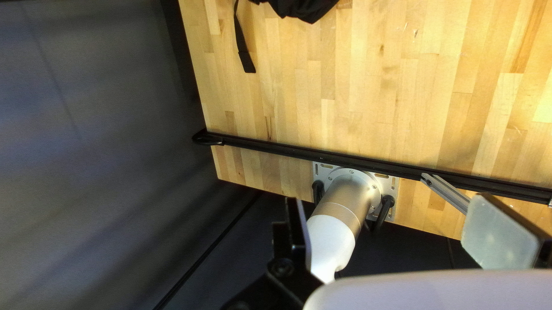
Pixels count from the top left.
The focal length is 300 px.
Between point x=151, y=55 and point x=183, y=186, the lens is nearest to point x=151, y=55.
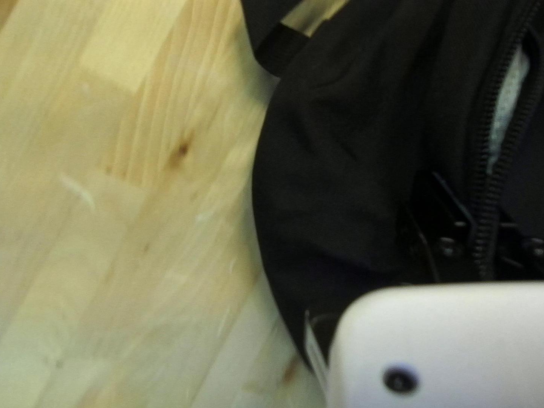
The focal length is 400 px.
Between point x=84, y=113 and point x=288, y=385, the lens is nearest to point x=84, y=113.
